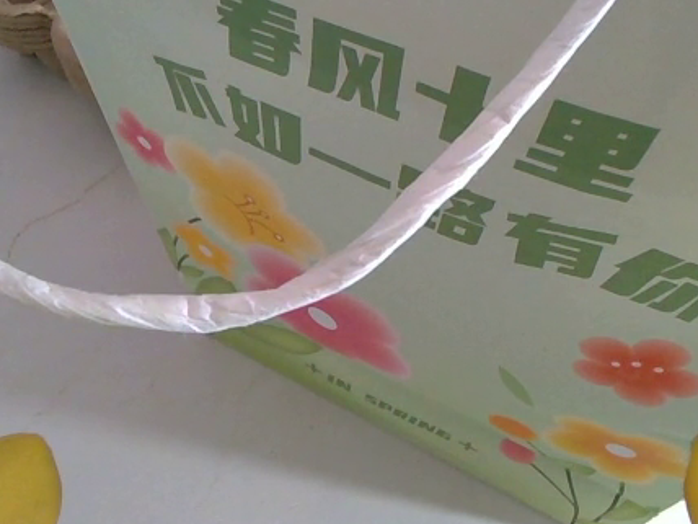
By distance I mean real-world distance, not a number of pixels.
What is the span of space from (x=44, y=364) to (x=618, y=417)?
10.39 inches

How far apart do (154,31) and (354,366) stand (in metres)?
0.15

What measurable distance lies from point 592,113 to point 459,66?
23mm

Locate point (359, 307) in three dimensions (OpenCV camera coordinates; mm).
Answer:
(3, 14, 203)

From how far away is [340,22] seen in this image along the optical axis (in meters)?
0.11

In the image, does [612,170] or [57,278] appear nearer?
[612,170]

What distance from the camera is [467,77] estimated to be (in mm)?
106

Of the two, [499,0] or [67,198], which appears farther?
[67,198]

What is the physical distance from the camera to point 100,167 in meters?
0.39

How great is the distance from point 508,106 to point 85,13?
127mm

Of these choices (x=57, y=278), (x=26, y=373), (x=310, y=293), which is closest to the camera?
(x=310, y=293)

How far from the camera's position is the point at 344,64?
11.9 cm

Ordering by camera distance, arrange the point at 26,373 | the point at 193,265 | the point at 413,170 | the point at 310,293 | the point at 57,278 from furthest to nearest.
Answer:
the point at 57,278, the point at 26,373, the point at 193,265, the point at 413,170, the point at 310,293

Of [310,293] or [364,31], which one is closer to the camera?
[310,293]

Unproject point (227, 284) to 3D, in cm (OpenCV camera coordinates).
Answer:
(-4.8, 0.9, 25.7)

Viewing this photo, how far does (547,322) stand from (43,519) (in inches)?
4.41

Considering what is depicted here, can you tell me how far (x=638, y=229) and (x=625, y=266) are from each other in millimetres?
12

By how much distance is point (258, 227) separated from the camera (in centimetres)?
19.7

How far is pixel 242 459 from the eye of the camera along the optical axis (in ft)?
0.96

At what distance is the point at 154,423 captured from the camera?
0.30m

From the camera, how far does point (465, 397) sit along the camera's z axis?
0.715 ft

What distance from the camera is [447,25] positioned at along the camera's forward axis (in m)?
0.10

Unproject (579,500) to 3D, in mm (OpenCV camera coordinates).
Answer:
(87, 90, 245)
